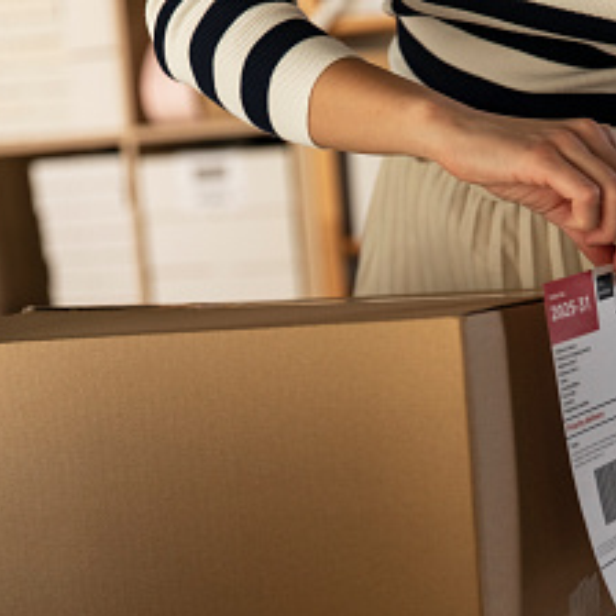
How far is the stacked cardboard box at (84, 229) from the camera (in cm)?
336.1
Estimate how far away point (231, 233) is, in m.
3.229
